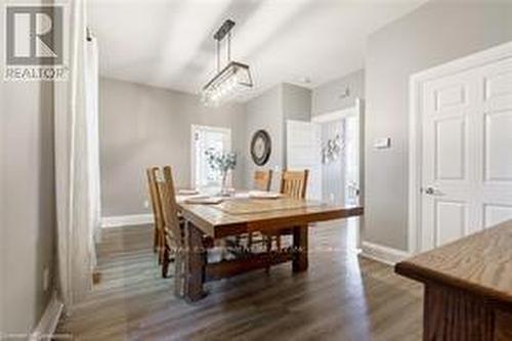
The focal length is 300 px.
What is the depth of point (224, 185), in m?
3.611
